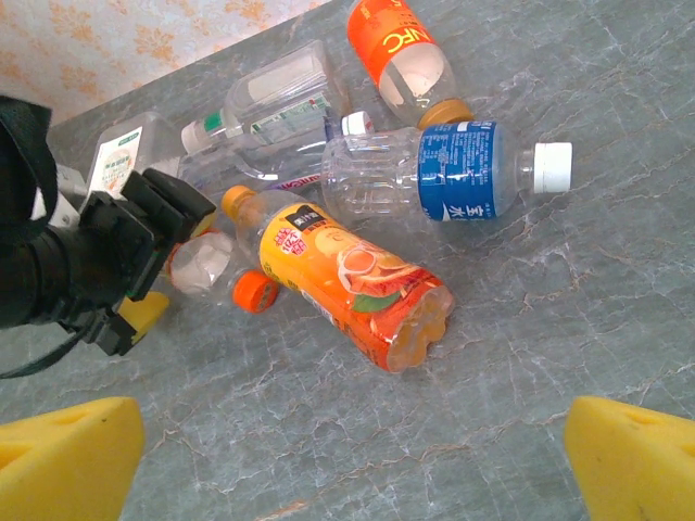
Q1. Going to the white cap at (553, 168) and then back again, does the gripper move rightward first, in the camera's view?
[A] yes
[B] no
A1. [A]

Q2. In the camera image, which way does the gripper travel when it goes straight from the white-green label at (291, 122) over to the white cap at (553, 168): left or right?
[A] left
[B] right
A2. [B]

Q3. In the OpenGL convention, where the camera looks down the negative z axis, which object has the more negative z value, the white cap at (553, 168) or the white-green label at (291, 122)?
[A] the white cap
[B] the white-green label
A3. [B]

